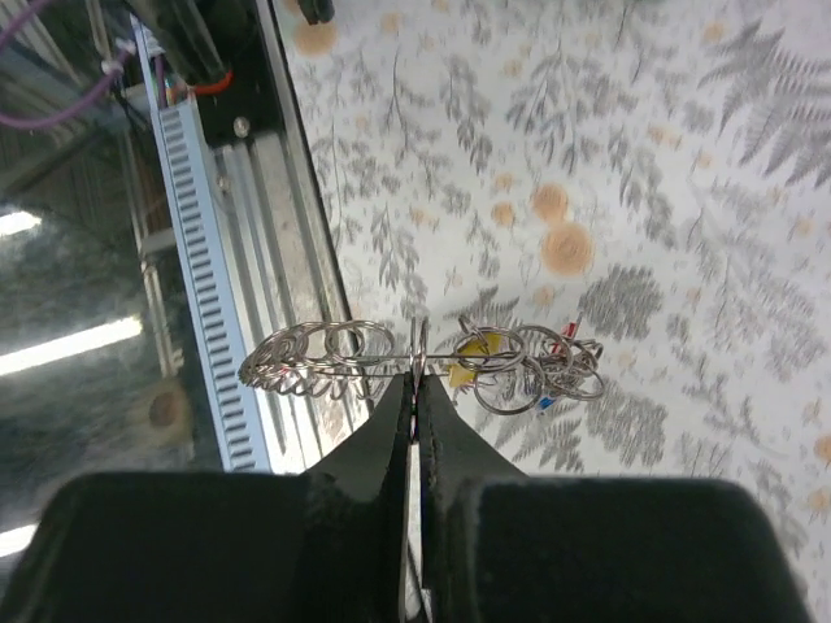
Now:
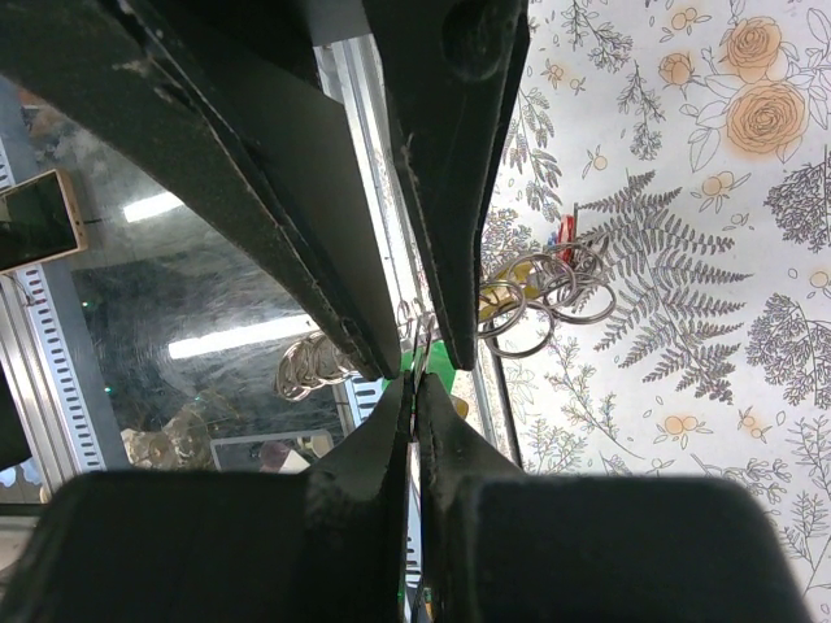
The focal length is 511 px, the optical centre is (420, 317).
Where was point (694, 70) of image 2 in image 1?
[514, 216]
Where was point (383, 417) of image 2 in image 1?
on the gripper
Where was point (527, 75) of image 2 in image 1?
[395, 217]
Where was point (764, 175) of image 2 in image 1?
[574, 287]
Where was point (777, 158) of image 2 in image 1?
[580, 275]
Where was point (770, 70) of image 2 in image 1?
[564, 216]
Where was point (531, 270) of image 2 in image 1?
hidden
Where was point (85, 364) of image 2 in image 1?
out of view
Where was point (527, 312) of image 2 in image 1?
hidden
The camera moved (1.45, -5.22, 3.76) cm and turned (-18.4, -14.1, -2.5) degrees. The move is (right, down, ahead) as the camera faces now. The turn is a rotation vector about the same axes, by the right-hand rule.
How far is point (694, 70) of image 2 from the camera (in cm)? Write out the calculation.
In image 1: (514, 216)
Lens distortion: small
With the camera's turn undone = (514, 216) rotated by (18.4, 14.1, 2.5) degrees = (687, 16)
Parallax in y = 16 - 70 = -54 px
Pixels from centre = 16 - 317 = -301 px
Depth = (focal length * move down - pixels from centre * move ahead) / parallax = (511 * (-5.22) - (-301) * 3.76) / (-54) = (-2667.42 - (-1131.76)) / (-54) = -1535.66 / (-54) = 28.4 cm
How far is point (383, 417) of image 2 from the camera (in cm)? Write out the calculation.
In image 1: it moves with the camera, so can't triangulate
Depth ~ 10.6 cm
